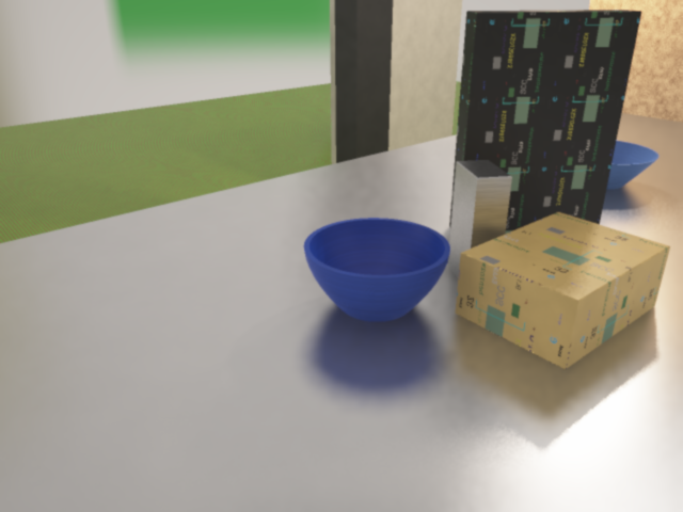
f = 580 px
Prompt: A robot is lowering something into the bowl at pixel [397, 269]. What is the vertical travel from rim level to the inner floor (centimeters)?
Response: About 5 cm.

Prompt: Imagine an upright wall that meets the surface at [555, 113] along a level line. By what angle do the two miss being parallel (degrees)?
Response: About 0°.

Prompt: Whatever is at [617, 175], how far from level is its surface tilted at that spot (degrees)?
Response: About 52°.

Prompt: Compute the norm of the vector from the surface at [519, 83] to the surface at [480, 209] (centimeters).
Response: About 17 cm.

